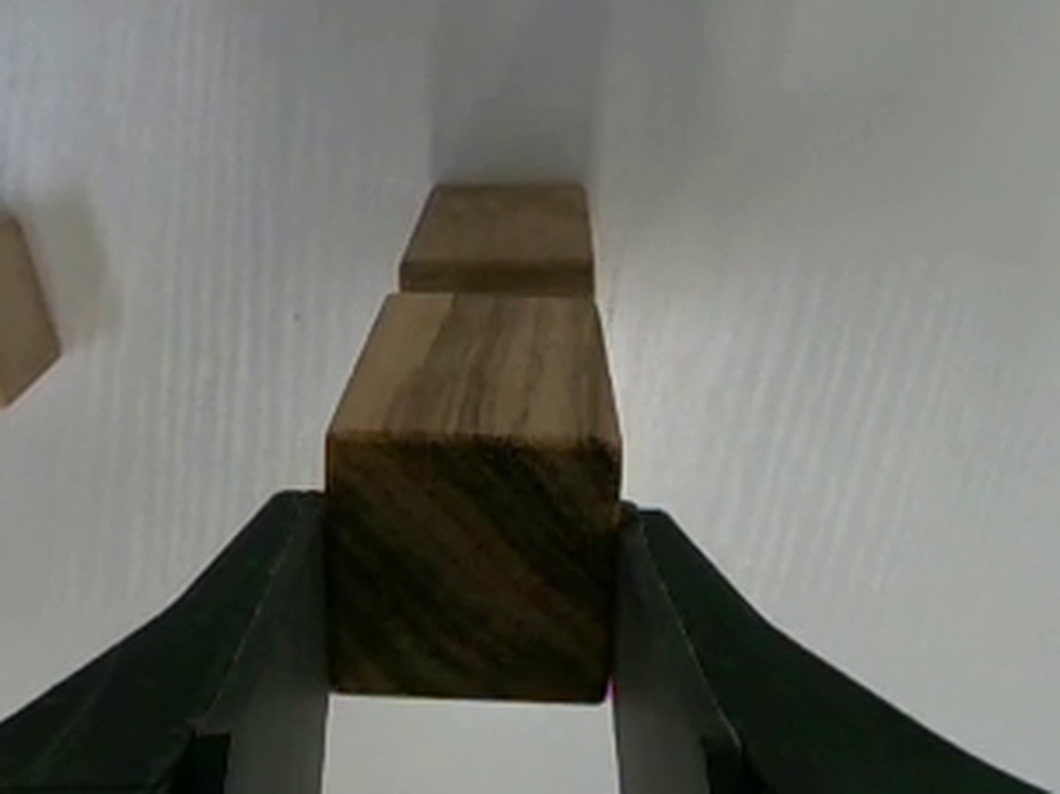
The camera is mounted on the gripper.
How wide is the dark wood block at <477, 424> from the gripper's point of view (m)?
Around 0.029 metres across.
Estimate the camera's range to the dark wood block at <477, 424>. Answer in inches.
5.4 inches or so.
